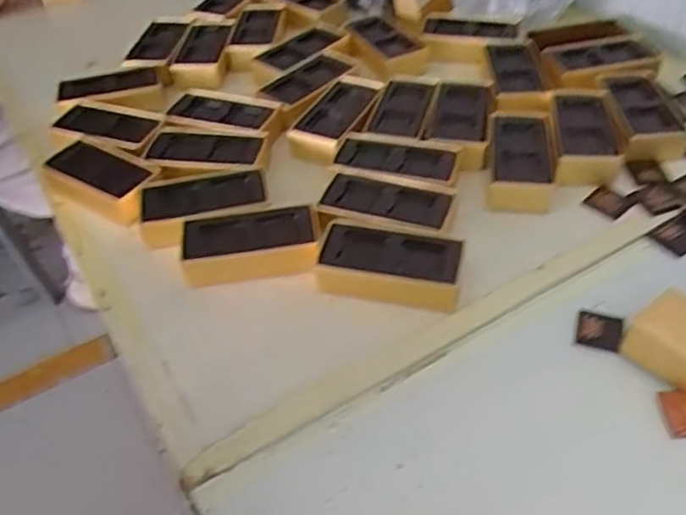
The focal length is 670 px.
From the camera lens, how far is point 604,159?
0.620 meters

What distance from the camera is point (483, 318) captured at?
1.735 ft

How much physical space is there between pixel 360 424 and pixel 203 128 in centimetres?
38.9

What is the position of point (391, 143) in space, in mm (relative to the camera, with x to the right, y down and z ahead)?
(48, -111, 657)

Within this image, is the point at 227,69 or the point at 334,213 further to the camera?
the point at 227,69

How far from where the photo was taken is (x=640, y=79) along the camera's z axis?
2.328ft

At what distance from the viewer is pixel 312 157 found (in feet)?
2.256

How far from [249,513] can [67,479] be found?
1.031 meters

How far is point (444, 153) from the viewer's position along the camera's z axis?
638 millimetres

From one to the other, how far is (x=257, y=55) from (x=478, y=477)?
1.932ft

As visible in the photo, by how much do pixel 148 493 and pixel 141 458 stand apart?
0.084 metres

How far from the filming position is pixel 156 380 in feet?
1.696

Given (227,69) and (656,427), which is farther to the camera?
(227,69)

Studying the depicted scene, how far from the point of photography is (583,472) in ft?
1.424

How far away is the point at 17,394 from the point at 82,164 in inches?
41.68

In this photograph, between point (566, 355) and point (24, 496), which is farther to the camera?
point (24, 496)

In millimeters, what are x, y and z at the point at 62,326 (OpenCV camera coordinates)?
(-716, 176, 1714)

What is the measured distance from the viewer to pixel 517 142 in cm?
64.4

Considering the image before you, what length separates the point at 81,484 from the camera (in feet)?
4.250

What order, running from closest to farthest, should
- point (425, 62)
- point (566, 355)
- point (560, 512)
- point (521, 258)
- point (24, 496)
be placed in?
1. point (560, 512)
2. point (566, 355)
3. point (521, 258)
4. point (425, 62)
5. point (24, 496)

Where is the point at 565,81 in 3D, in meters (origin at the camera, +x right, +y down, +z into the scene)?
(0.237, -0.187, 0.717)

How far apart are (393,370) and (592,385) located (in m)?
0.142

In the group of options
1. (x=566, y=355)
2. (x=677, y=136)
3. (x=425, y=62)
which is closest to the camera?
(x=566, y=355)
